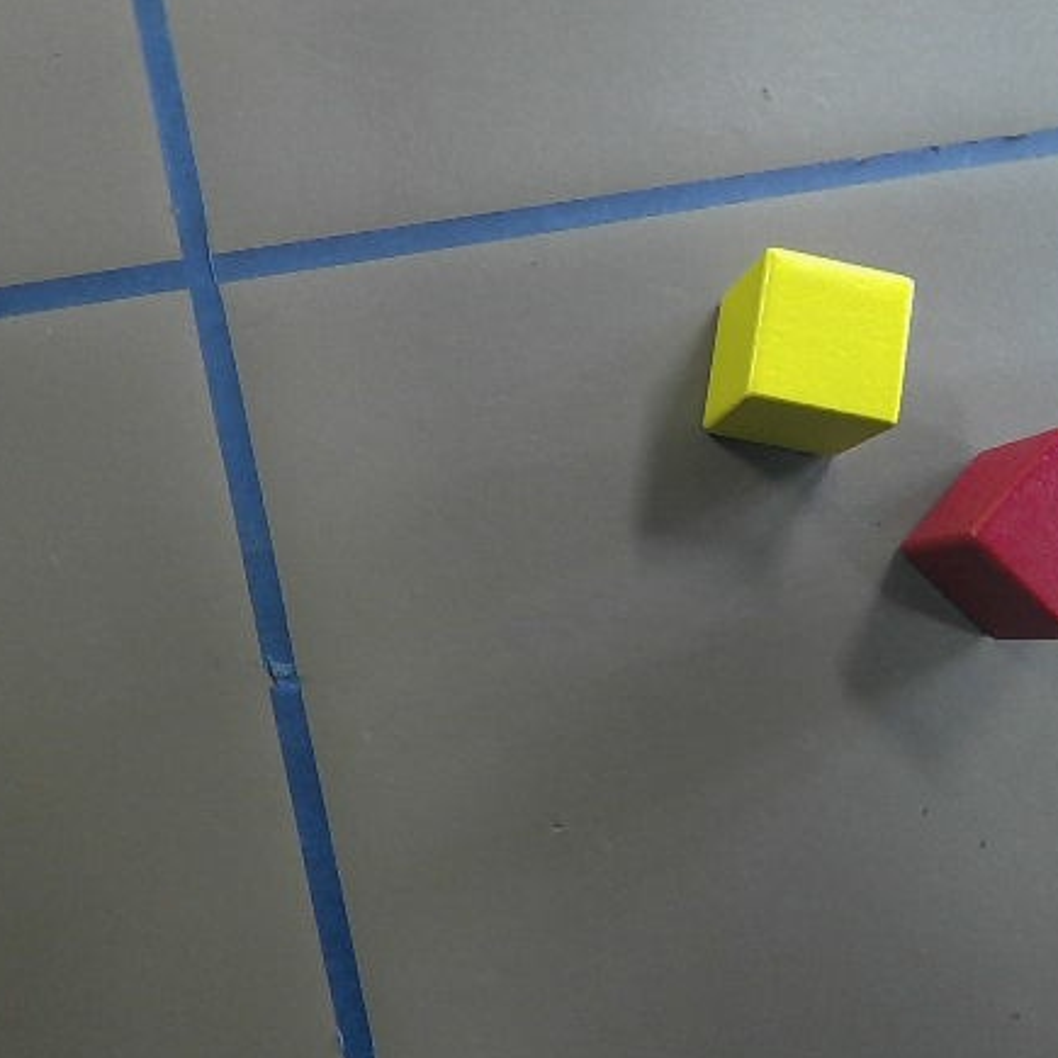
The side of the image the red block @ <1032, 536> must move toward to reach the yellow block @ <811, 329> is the left.
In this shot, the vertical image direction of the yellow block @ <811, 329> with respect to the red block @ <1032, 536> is up.
